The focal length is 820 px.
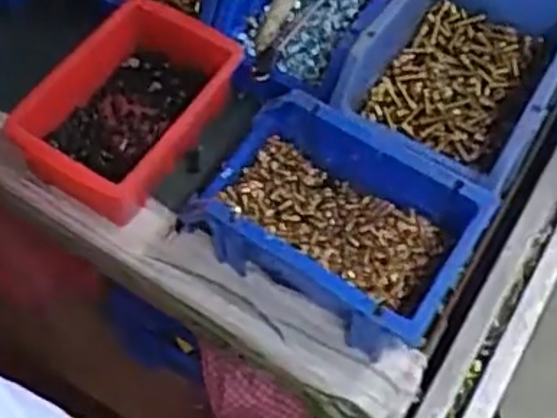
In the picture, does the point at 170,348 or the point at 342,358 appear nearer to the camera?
the point at 342,358

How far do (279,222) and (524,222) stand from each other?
18.6 centimetres

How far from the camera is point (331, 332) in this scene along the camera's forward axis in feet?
1.67

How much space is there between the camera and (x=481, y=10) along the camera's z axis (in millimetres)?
609

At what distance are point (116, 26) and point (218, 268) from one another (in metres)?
0.19

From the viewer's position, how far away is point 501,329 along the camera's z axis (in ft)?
1.78

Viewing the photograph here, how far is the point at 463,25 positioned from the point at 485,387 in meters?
0.25

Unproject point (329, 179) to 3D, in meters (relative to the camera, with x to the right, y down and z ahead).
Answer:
(0.033, -0.020, 0.534)

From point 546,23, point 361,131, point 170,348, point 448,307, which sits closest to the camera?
point 361,131

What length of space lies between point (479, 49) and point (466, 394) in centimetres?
24.1

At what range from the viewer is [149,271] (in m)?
0.52

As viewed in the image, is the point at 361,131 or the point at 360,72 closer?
the point at 361,131

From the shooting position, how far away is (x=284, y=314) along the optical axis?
51.4cm

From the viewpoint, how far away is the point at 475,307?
549 mm

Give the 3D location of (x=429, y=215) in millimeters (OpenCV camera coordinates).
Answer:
(91, 3, 503)

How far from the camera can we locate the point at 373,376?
1.624 ft

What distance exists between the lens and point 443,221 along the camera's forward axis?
0.50 meters

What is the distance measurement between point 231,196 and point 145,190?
0.06 metres

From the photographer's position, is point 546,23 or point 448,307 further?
point 546,23

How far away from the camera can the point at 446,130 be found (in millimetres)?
559

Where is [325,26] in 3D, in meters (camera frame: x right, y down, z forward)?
(0.034, -0.131, 0.581)

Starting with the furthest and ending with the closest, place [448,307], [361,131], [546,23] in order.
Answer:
[546,23] → [448,307] → [361,131]

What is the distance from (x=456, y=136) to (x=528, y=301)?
0.12 metres
